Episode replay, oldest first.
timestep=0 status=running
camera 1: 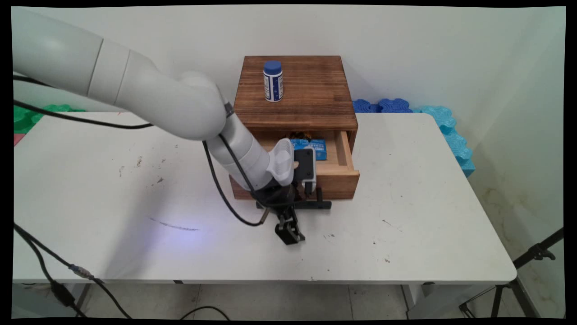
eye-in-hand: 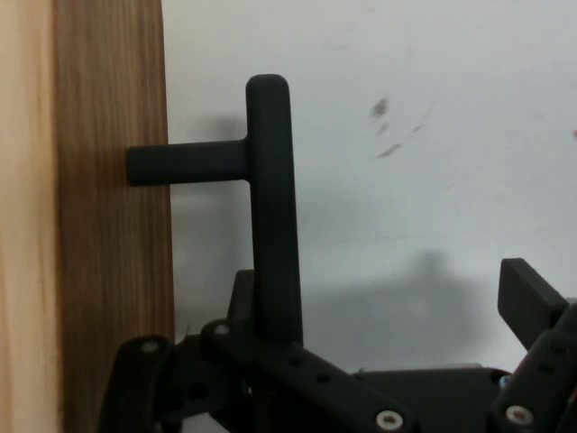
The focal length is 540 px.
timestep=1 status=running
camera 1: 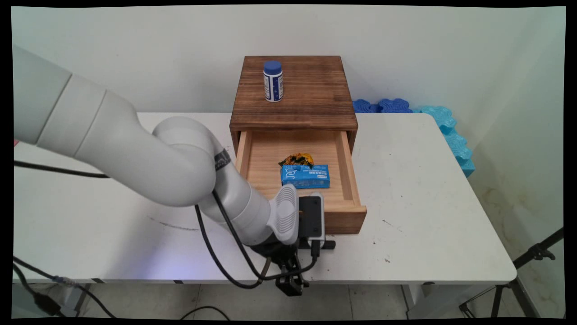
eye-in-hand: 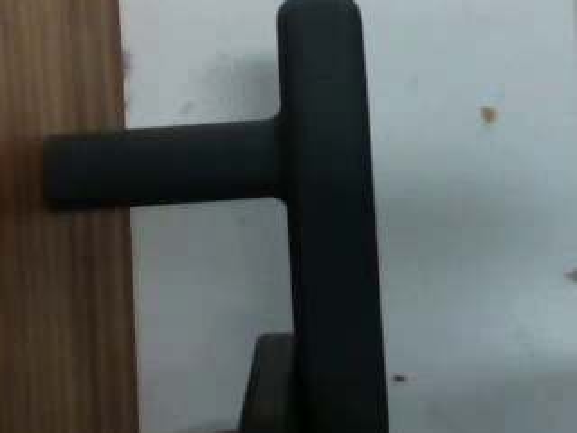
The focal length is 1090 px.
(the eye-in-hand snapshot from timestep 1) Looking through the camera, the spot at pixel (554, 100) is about 232 millimetres away.
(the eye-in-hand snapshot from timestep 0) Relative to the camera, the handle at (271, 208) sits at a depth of 148 millimetres.
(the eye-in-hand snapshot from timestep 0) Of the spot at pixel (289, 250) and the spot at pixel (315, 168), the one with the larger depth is the spot at pixel (315, 168).
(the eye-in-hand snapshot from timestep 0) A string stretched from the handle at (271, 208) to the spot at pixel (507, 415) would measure 78 millimetres.
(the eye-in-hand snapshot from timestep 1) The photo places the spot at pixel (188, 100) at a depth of 245 millimetres.
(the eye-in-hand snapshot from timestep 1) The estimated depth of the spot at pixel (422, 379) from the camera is 230 millimetres.
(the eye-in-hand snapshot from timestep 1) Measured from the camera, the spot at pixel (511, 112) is 233 millimetres away.
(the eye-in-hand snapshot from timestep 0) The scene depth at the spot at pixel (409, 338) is 227 millimetres.
